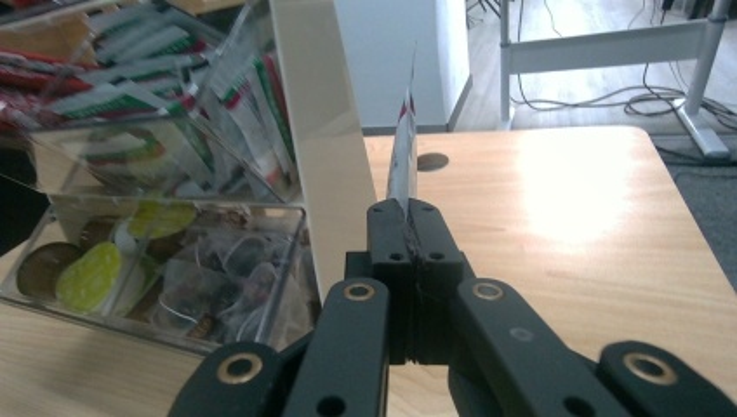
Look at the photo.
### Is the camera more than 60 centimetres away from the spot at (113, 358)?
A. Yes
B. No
B

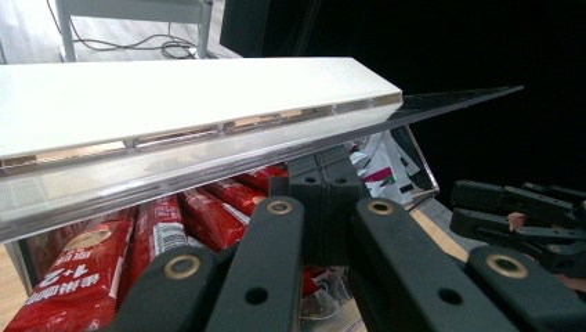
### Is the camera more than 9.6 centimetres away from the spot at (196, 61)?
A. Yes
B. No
A

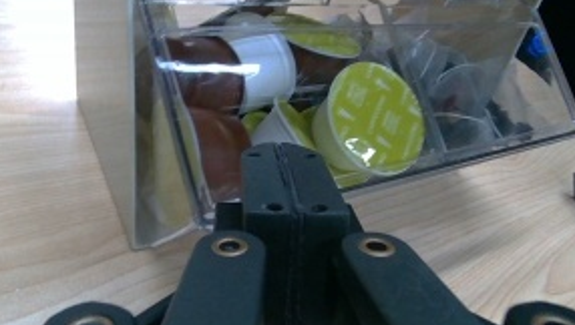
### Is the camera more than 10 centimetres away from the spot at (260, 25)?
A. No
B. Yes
B

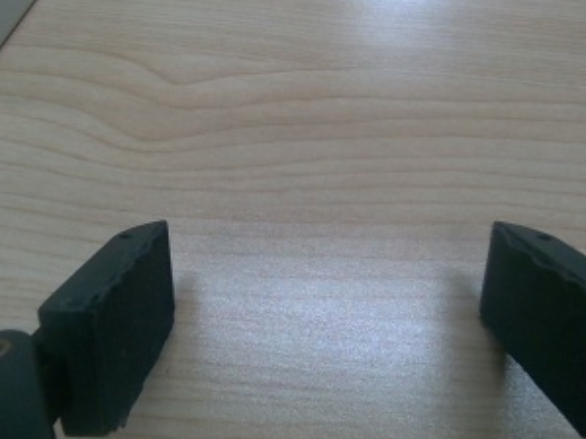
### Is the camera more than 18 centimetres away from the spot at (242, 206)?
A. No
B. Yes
A

